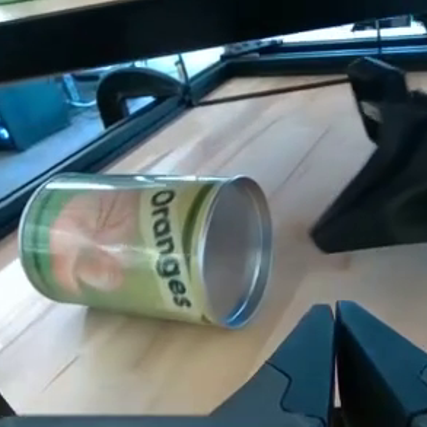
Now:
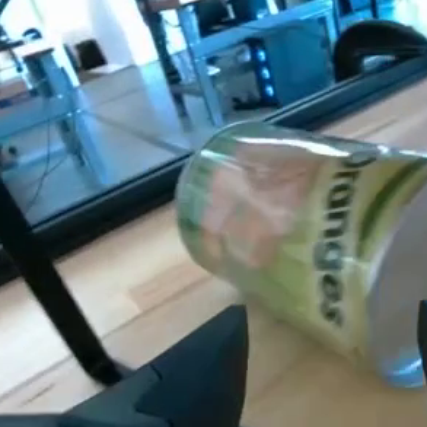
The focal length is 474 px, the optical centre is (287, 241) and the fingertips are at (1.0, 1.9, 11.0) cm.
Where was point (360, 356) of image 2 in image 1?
[207, 319]
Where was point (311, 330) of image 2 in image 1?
[168, 316]
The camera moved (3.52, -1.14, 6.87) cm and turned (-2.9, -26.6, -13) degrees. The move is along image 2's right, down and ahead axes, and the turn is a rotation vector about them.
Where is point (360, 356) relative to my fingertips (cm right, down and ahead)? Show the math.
Match in image 1: (207, 319)
Lens distortion: small
Corrected for the turn = (207, 319) rotated by (2.9, 26.6, 13) degrees = (416, 301)
Disparity in x = 416 - 360 = 56 px
Pixels from centre = 416 - 287 = 129 px
Depth = (focal length * move right - pixels from centre * move ahead) / disparity = (474 * 3.52 - 129 * 6.87) / 56 = (1668.48 - 886.23) / 56 = 782.25 / 56 = 14.0 cm
Right of the camera = (x - centre x) * depth / focal length = (360 - 287) * 14.0 / 474 = 2.2 cm
Down from the camera = (y - centre y) * depth / focal length = (356 - 241) * 14.0 / 474 = 3.4 cm
From the fingertips = (right, down, depth) - fingertips = (2.2, 3.4, 14.0) - (1.0, 1.9, 11.0) = (1.2, 1.5, 3.0) cm
Would the fingertips close on that exact spot? no
